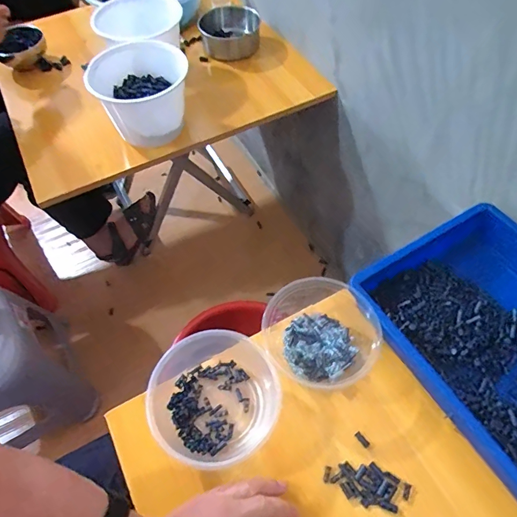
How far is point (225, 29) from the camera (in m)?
0.874
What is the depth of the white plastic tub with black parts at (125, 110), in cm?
74.5
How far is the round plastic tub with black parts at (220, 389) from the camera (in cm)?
46.5
